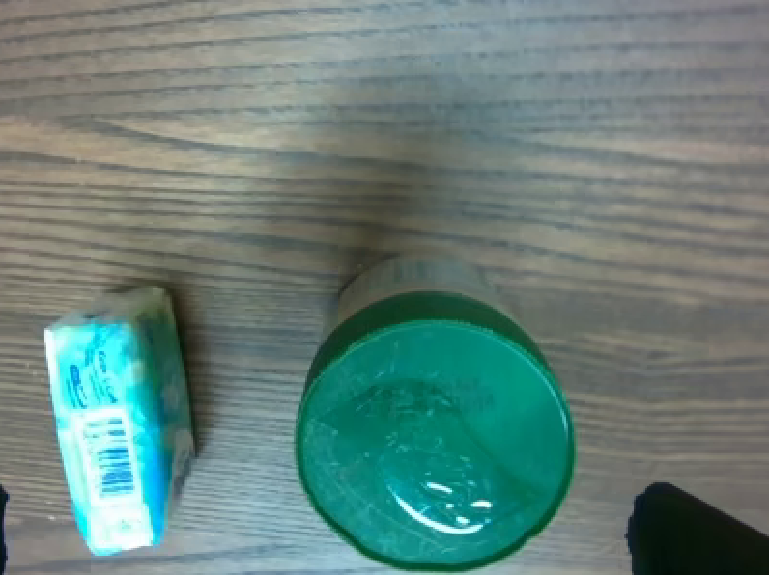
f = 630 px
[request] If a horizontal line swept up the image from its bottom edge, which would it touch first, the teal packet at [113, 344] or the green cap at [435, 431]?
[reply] the green cap
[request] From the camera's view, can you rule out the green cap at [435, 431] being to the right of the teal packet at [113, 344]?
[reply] no
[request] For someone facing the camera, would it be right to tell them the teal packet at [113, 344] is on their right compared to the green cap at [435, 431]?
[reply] yes
